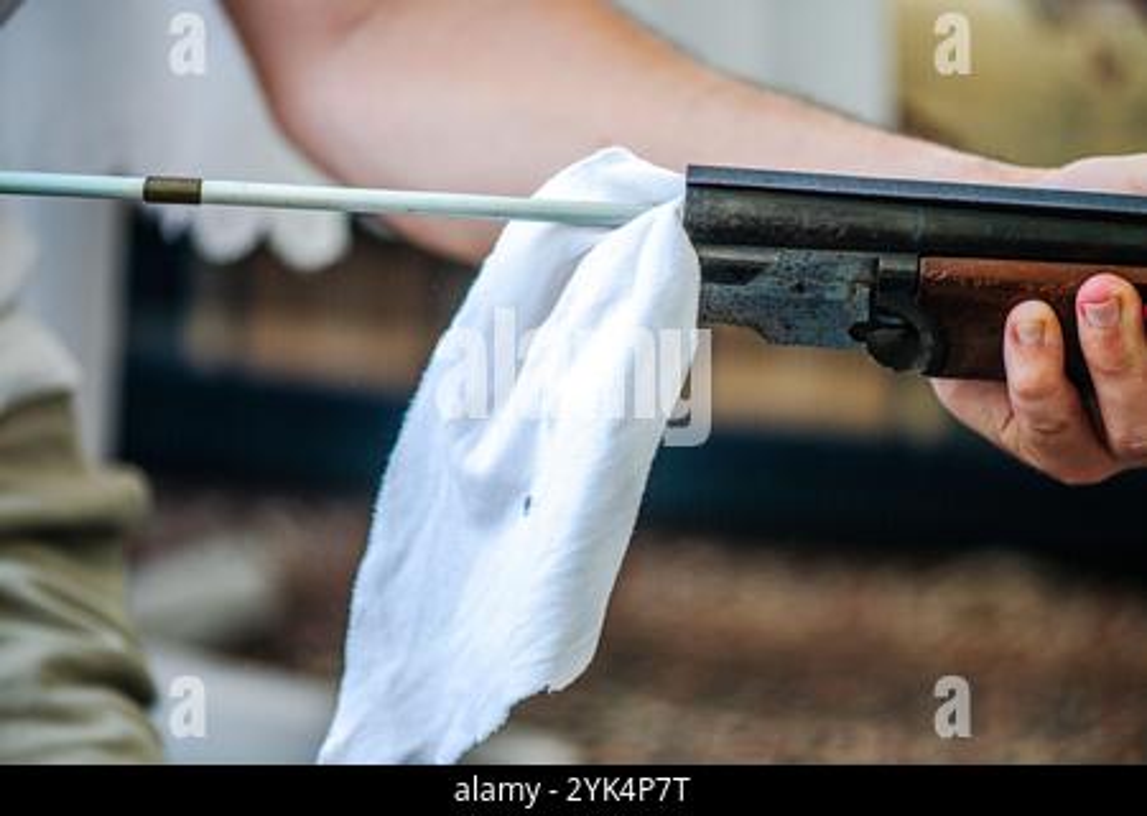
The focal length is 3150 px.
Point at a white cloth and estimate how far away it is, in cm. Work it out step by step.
Location: (516, 475)
Edge pixels: (398, 761), (648, 164)
Size in pixels = √((648 − 398)² + (761 − 164)²) = 647 px
Physical size ≈ 33.0 cm
Distance = focal length × physical size / size in pixels = 3150 × 33.0 / 647 = 160.7 cm
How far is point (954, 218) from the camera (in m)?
1.522
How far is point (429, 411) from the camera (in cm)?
164.5
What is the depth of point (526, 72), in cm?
188.5
